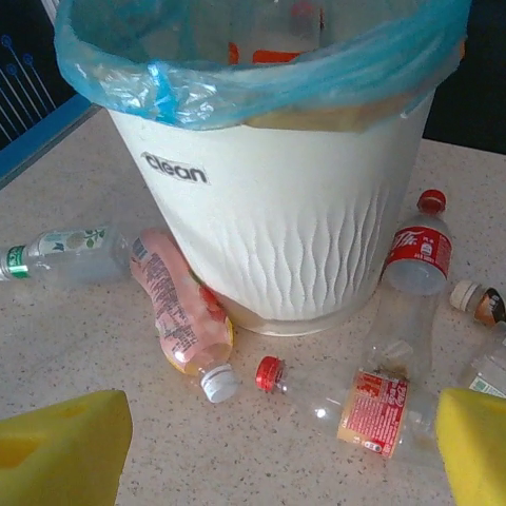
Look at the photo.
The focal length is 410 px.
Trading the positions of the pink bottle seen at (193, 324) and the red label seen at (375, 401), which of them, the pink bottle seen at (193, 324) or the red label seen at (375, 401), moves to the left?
the red label

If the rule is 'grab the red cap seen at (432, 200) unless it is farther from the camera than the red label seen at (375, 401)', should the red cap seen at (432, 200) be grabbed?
no

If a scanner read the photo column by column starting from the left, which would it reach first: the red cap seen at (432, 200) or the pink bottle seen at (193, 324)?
the pink bottle

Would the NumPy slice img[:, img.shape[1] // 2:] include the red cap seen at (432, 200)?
yes

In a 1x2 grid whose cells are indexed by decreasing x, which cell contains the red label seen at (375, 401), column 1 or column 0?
column 0

